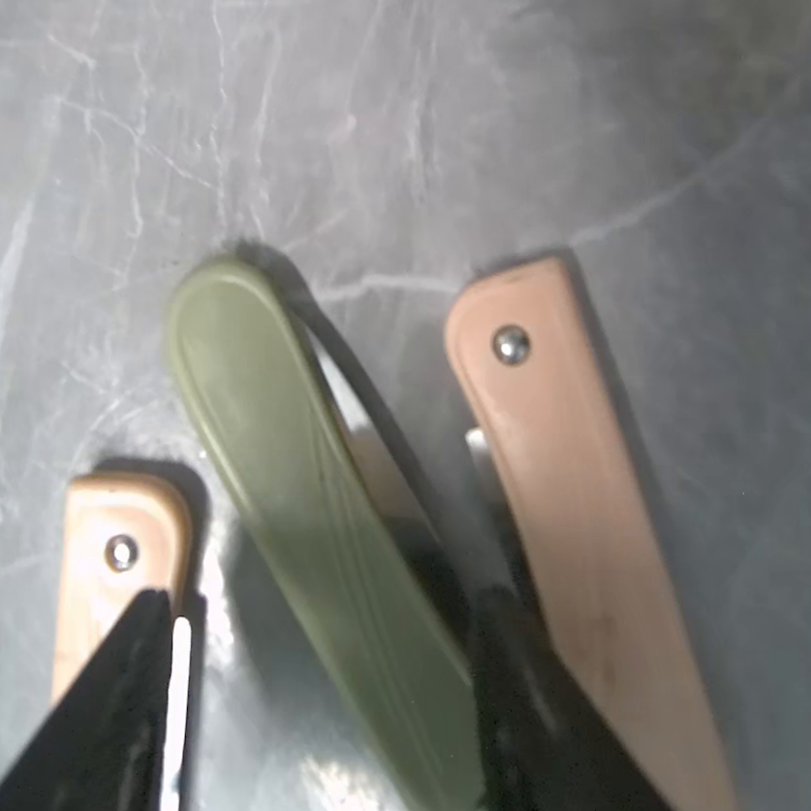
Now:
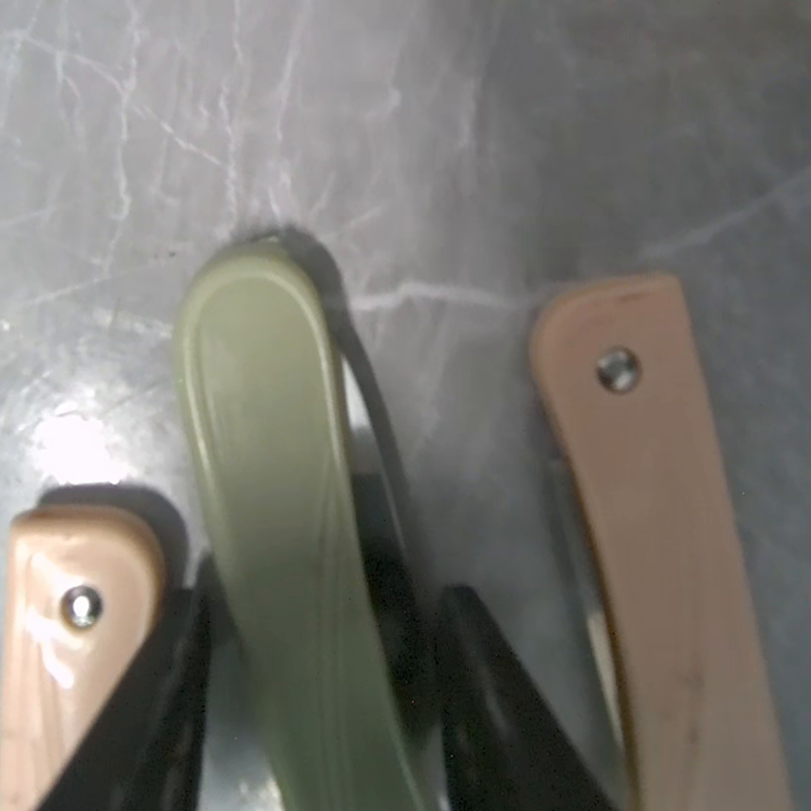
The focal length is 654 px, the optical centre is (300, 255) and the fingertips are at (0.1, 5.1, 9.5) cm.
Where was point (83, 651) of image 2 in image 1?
[121, 589]
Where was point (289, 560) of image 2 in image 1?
[276, 507]
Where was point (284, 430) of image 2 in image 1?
[266, 407]
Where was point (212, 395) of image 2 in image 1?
[201, 381]
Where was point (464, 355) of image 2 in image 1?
[421, 334]
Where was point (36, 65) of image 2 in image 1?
[70, 121]
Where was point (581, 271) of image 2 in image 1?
[519, 256]
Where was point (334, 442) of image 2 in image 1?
[307, 407]
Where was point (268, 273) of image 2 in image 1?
[234, 277]
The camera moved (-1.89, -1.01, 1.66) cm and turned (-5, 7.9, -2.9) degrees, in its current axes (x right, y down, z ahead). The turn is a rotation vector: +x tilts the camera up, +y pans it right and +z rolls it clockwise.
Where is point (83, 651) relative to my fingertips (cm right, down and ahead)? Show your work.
In image 1: (121, 589)
Lens distortion: small
Corrected for the turn = (121, 589) rotated by (5, -7.9, 2.9) degrees = (13, 523)
Parallax in y = 523 - 651 = -128 px
Pixels from centre = 523 - 255 = 268 px
Depth = (focal length · move down - pixels from centre · move ahead) / parallax = (654 · (-1.01) - 268 · 1.66) / (-128) = (-660.54 - 444.88) / (-128) = -1105.42 / (-128) = 8.6 cm
Right of the camera ≈ -2.9 cm
Down from the camera ≈ 4.9 cm
Offset = (right, down, depth) - fingertips = (-2.9, 4.9, 8.6) - (0.1, 5.1, 9.5) = (-3.0, -0.2, -0.9) cm
Is that point where the fingertips would close? maybe
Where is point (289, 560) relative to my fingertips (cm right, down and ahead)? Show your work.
In image 1: (276, 507)
Lens distortion: small
Corrected for the turn = (276, 507) rotated by (5, -7.9, 2.9) degrees = (175, 443)
Parallax in y = 443 - 560 = -117 px
Pixels from centre = 443 - 255 = 188 px
Depth = (focal length · move down - pixels from centre · move ahead) / parallax = (654 · (-1.01) - 188 · 1.66) / (-117) = (-660.54 - 312.08) / (-117) = -972.62 / (-117) = 8.3 cm
Right of the camera ≈ -0.1 cm
Down from the camera ≈ 3.6 cm
Offset = (right, down, depth) - fingertips = (-0.1, 3.6, 8.3) - (0.1, 5.1, 9.5) = (-0.2, -1.5, -1.2) cm
Is that point where the fingertips would close? no
